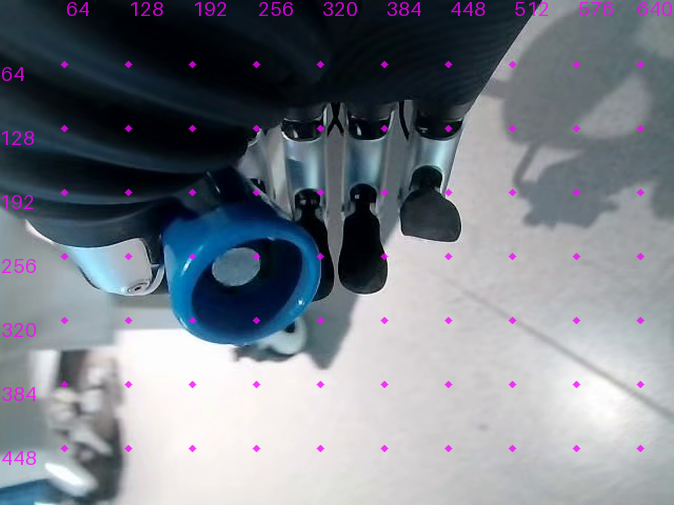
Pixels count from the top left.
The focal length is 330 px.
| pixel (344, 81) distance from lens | 8.2 cm |
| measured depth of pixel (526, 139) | 44.1 cm |
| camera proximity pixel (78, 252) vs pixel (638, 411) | pixel (78, 252) |
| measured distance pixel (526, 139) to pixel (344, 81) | 46.2 cm |
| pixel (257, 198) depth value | 8.8 cm |
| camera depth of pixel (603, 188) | 38.2 cm |
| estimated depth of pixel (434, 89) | 8.9 cm |
